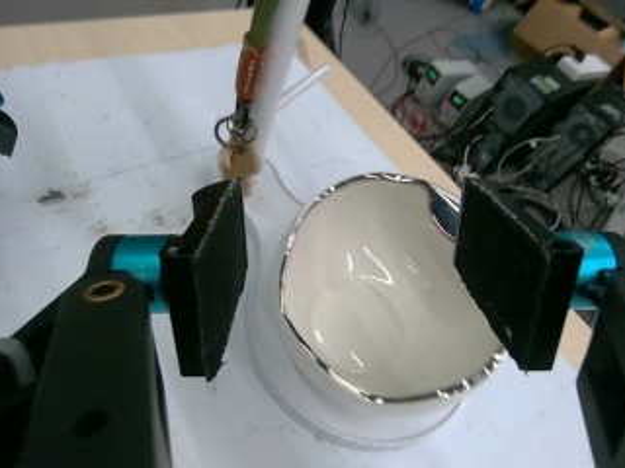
Query: Between point column 63, row 398 and point column 350, row 20, which is at greater depth?
Result: point column 350, row 20
Query: closest to cam between point column 514, row 94 and point column 71, row 178?
Result: point column 71, row 178
Query: Tell me the distance from the camera to point column 157, row 82. I need it in m. A rough figure will do.
Result: 0.38
Query: Check if point column 418, row 355 is closer to camera than point column 532, row 377. Write 1 for yes and 0 for no.
Result: 1
Query: How far is point column 532, row 377 located from point column 63, row 398 in m? A rough figure will do.
Result: 0.35
Query: Tell me how far it is between point column 418, row 355 and point column 350, row 20. I need it in m. A rough figure will do.
Result: 1.87
Query: Tell me how far it is between point column 71, row 178 and point column 157, row 82. I need it in m. A rough figure will do.
Result: 0.13
